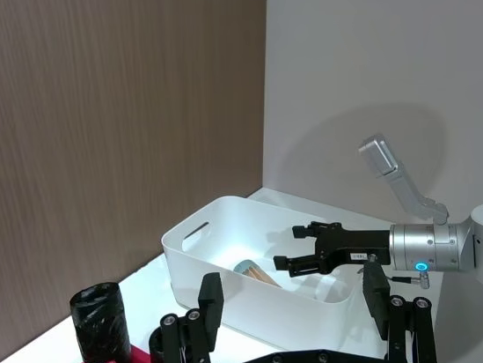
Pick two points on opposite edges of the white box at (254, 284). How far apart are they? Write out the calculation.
Actual size ≈ 21.9 cm
Endpoints: (240, 330), (279, 207)
Size in pixels = sqrt((279 - 240)^2 + (330 - 207)^2) = 129 px
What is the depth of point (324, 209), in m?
0.863
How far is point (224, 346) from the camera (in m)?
0.487
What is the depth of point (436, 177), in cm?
72.6
